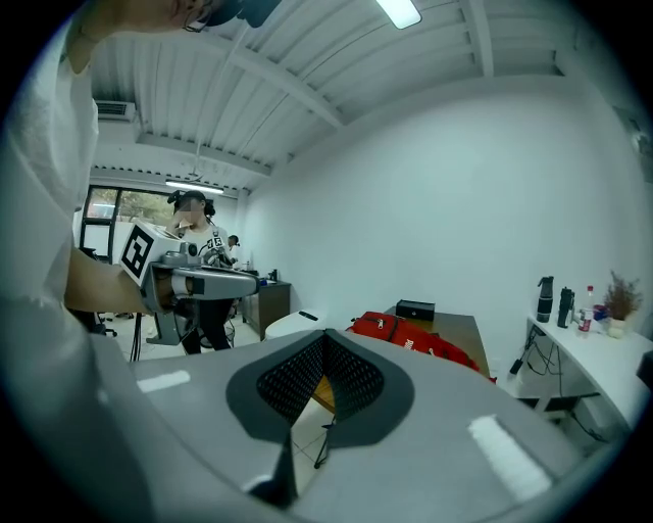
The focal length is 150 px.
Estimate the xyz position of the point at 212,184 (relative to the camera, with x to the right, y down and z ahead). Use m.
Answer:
(-2.692, -1.718, 2.931)

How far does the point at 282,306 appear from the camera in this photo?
1.927 m

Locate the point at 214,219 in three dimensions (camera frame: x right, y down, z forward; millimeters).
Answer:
(-2737, -937, 3207)

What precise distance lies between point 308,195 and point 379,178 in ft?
2.925

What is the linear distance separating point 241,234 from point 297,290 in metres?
2.421

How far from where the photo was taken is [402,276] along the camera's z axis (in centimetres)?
108.0

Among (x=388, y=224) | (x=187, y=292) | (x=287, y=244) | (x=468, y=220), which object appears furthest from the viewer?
(x=287, y=244)

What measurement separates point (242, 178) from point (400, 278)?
3432mm

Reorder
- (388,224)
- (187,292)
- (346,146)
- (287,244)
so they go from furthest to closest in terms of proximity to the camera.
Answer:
(287,244) > (346,146) > (388,224) > (187,292)

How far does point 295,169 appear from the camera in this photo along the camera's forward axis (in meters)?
2.022

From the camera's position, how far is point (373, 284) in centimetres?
122.5

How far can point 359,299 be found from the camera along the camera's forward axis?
4.293 feet

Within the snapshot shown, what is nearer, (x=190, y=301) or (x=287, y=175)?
(x=190, y=301)

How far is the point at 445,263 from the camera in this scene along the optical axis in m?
0.885

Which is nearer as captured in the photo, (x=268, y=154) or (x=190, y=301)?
(x=190, y=301)

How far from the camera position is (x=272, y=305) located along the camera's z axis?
182.9cm

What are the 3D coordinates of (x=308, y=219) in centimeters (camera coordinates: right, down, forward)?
(-22.4, -45.3, 177.1)

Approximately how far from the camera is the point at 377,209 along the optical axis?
1.221 metres

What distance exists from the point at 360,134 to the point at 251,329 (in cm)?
275.8

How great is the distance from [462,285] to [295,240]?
175.5 cm

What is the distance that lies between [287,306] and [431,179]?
2.068 m

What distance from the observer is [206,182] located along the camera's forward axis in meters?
2.790

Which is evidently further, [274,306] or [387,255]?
[274,306]
